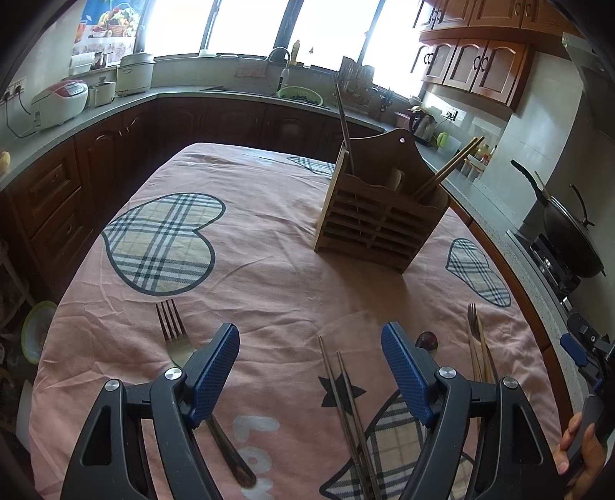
whether the spot at pixel (260, 140) is farther from the viewer than the spot at pixel (311, 379)
Return a boolean. Answer: True
Check whether the spot at pixel (301, 98) lies at a greater depth than the spot at pixel (215, 115). Return a boolean. Answer: True
Is the spot at pixel (203, 314) nearer to the camera than the spot at pixel (359, 181), or the other way round? Answer: The spot at pixel (203, 314).
Kindly provide the distance between the spot at pixel (203, 314) and the spot at pixel (175, 295). Measure in cm. No need to be exact. Answer: 4 cm.
More than 40 cm between the camera and the spot at pixel (175, 295)? Return a boolean. Answer: False
